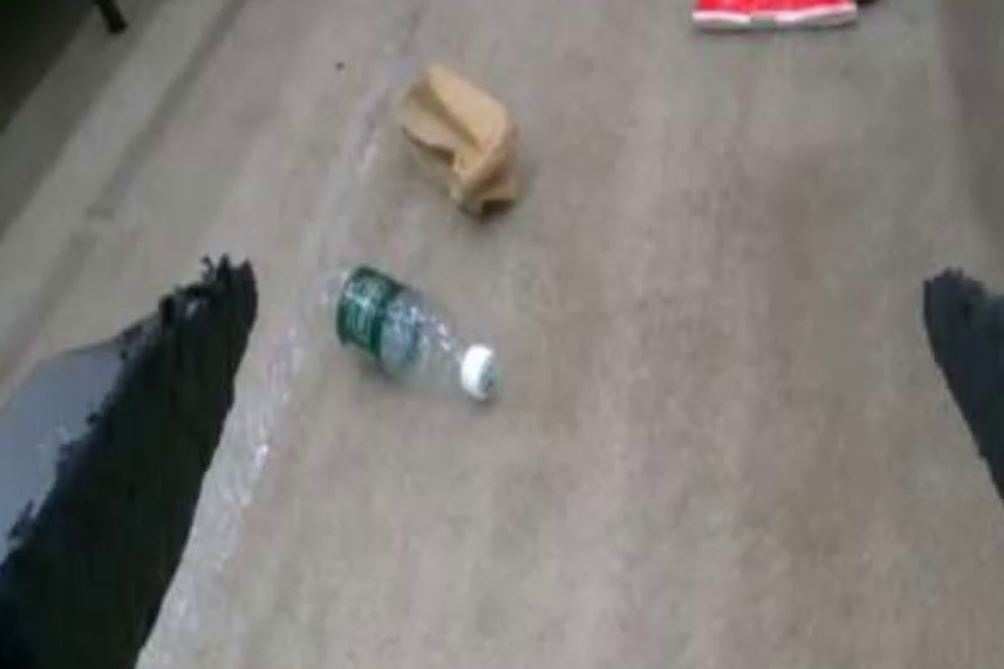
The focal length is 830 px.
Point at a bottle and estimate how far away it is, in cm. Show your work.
Pixel: (382, 317)
Edges: (339, 287), (489, 396)
Size in the image = √((489 − 339)² + (396 − 287)²) = 185 px
True size ≈ 15.5 cm
Depth = focal length × true size / size in the image = 830 × 15.5 / 185 = 69.5 cm
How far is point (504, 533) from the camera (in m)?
0.633
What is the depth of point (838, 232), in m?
0.710
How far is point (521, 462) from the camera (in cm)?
66.6
